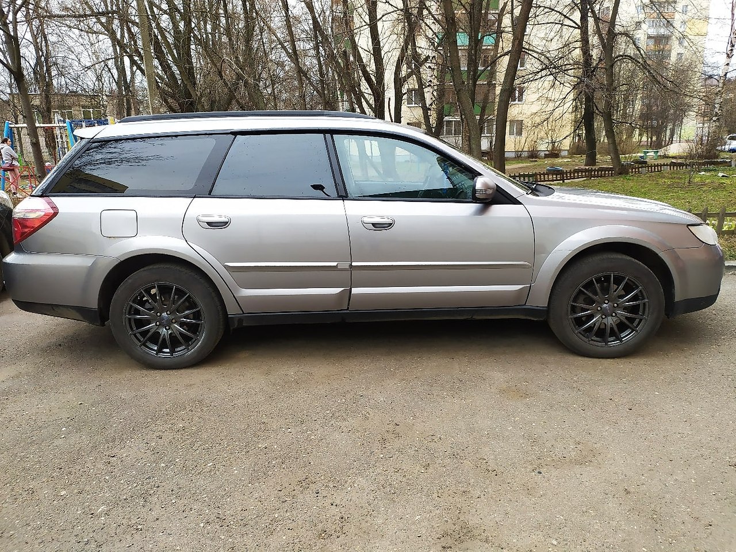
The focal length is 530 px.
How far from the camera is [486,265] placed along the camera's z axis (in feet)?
12.3

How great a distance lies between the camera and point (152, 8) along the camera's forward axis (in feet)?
45.5

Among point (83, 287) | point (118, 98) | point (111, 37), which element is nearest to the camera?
point (83, 287)

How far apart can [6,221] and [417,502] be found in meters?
6.08

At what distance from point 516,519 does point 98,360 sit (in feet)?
10.8

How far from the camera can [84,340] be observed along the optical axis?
4.48 m

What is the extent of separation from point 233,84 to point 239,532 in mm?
12949

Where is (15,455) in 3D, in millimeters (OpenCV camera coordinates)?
(-1877, 958, 2799)

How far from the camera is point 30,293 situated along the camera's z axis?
376cm

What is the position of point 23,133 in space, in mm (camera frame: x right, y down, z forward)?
(-27736, -11497, 42250)

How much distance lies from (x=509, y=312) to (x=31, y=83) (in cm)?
3150

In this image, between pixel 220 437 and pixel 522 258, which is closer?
pixel 220 437

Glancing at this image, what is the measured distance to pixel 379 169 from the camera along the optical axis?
3.85m

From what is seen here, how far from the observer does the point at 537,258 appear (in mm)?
3738

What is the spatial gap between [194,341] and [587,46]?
17.8m

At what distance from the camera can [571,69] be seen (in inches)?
611

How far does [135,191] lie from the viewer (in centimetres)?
369

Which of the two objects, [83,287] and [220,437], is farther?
[83,287]

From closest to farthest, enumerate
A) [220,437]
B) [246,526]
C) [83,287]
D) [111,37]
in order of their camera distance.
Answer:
[246,526]
[220,437]
[83,287]
[111,37]

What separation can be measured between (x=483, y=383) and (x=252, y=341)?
76.8 inches

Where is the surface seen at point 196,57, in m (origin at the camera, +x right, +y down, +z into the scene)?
(-4.97, -6.32, 15.22)

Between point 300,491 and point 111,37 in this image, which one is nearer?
point 300,491

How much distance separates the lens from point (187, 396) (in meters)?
3.41
